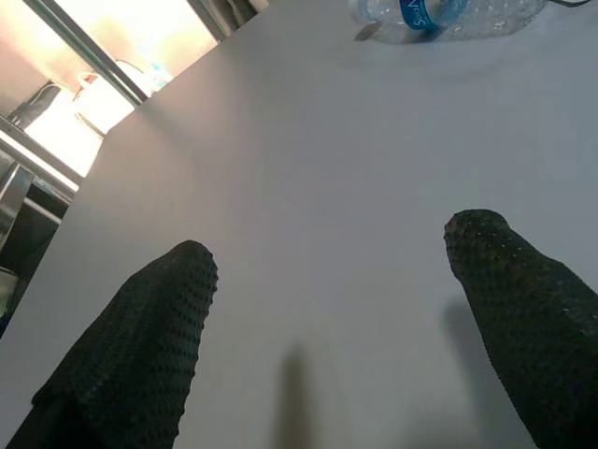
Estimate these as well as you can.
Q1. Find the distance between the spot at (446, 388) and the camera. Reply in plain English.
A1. The depth is 0.123 m.

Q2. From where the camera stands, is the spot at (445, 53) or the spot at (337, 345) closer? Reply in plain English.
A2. The spot at (337, 345) is closer to the camera.

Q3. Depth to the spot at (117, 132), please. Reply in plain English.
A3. 0.675 m or so.

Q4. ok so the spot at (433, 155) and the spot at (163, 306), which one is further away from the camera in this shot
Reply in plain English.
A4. My answer is the spot at (433, 155).

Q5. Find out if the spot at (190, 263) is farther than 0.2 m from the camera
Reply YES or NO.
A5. NO

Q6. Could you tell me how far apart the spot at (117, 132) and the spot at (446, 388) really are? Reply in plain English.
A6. That's roughly 0.702 m.

